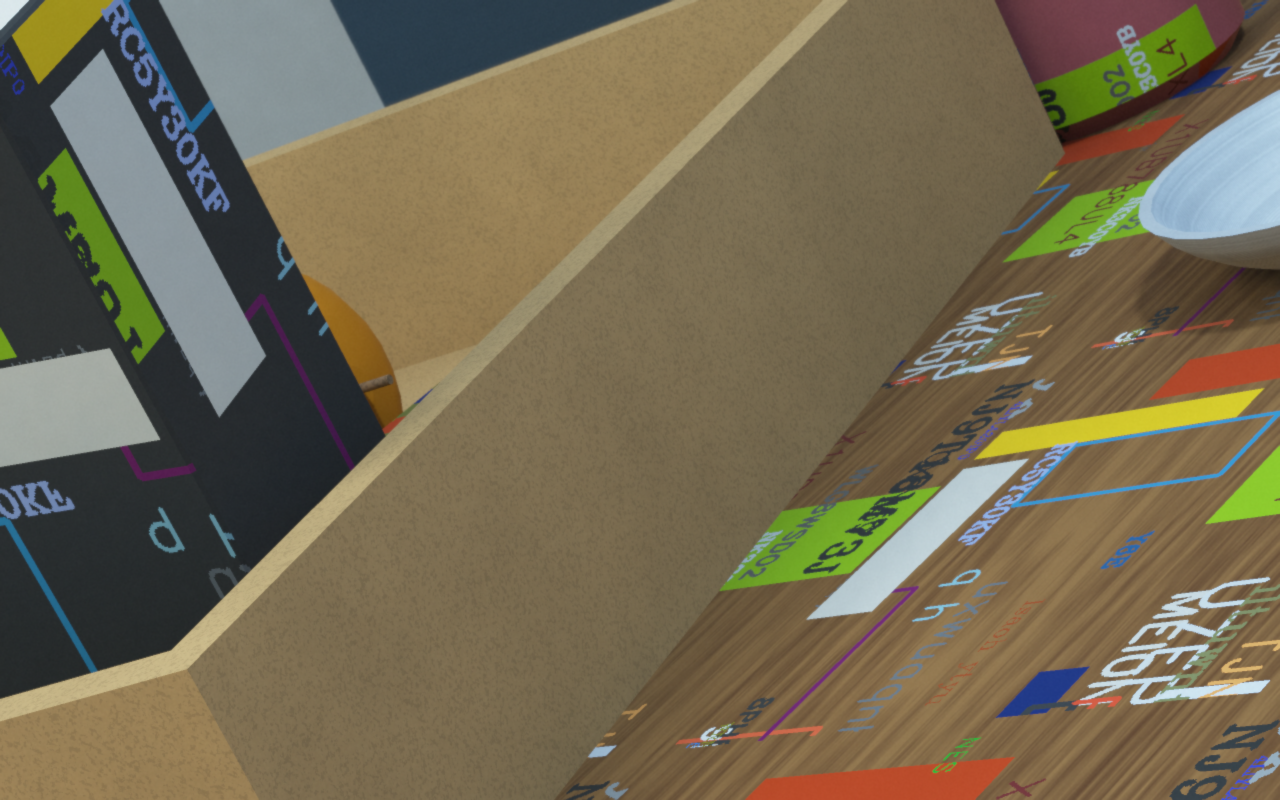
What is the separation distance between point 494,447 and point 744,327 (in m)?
0.108

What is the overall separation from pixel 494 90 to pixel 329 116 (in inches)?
21.40

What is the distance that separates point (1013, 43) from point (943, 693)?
1.088 feet

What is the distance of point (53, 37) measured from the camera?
2.346 feet

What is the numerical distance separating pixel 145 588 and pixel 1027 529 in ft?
0.578

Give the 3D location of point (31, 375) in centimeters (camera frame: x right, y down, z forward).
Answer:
(-11.6, -0.5, 73.4)

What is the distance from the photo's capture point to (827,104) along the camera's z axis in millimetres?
915

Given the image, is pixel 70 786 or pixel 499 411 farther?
pixel 499 411

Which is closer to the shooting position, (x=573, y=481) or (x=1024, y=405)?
(x=573, y=481)

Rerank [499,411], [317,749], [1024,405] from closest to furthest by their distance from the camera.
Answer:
[317,749] → [499,411] → [1024,405]

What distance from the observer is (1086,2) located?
100.2 centimetres

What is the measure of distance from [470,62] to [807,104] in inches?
137.68

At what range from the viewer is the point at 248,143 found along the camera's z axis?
156.8 centimetres

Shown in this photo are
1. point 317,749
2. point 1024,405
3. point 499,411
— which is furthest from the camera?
point 1024,405

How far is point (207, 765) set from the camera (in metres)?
0.683

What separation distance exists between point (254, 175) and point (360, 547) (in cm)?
40.4

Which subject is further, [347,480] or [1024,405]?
[1024,405]

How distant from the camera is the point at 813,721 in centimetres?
72.9

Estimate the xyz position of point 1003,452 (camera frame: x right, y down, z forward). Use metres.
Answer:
(0.078, 0.011, 0.820)

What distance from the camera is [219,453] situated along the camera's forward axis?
0.741 m

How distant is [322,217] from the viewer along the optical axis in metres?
1.109

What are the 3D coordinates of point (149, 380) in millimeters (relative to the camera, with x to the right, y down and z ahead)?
(-93, -4, 725)

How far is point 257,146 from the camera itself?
1.572 m
